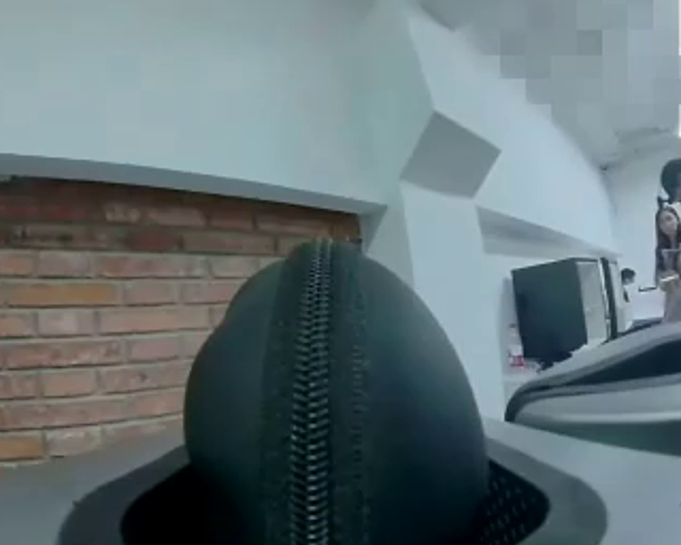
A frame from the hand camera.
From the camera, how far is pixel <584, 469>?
59 mm
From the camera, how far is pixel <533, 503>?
59 mm
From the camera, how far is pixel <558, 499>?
53 mm
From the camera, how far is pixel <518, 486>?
64 mm
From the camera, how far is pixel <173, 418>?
624 mm
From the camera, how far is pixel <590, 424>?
77 mm
